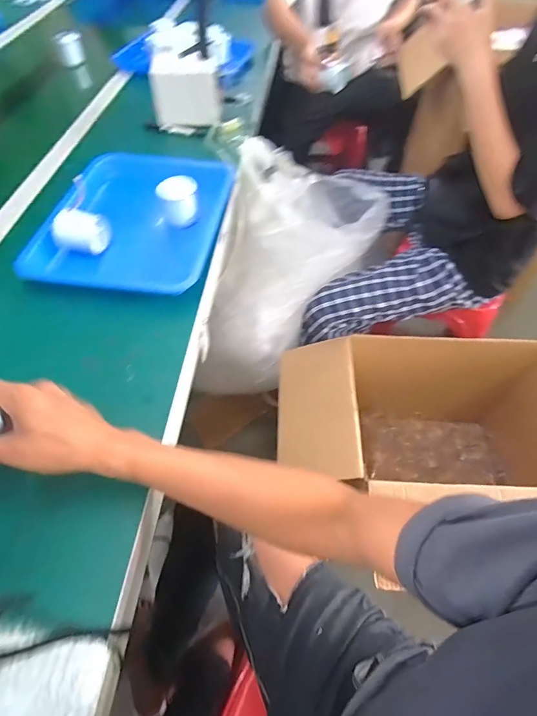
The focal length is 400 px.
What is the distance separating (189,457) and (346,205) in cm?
89.0

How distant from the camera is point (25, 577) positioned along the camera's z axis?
1.202 ft

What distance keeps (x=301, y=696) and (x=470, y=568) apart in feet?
1.148

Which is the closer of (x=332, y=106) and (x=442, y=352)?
(x=442, y=352)

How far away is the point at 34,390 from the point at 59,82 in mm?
2022

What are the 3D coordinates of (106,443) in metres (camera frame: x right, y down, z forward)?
(-0.147, 0.078, 0.359)

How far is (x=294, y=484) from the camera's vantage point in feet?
1.248

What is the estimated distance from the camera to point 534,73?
2.146 ft

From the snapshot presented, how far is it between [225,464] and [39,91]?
207.8 centimetres

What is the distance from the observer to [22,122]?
5.596ft

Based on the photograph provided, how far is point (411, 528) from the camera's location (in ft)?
0.929

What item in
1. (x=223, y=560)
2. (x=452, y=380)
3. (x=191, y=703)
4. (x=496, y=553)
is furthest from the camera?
(x=452, y=380)

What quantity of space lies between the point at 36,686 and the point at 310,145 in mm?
1896

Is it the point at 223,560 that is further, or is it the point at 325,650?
the point at 223,560

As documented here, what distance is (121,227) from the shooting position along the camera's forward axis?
66.2 centimetres

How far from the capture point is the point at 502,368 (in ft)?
3.294

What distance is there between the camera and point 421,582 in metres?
0.270

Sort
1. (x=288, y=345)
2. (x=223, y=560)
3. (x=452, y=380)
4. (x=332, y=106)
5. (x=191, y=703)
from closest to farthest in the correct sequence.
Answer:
(x=223, y=560)
(x=191, y=703)
(x=288, y=345)
(x=452, y=380)
(x=332, y=106)

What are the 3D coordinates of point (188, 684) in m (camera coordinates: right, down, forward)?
(-0.149, 0.610, 0.740)

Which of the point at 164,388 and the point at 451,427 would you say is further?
the point at 451,427

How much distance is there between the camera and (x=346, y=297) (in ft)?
2.892

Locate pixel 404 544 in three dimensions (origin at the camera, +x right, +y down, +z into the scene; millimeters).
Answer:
(96, 132, 281)

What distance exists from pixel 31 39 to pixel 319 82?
1.442 meters
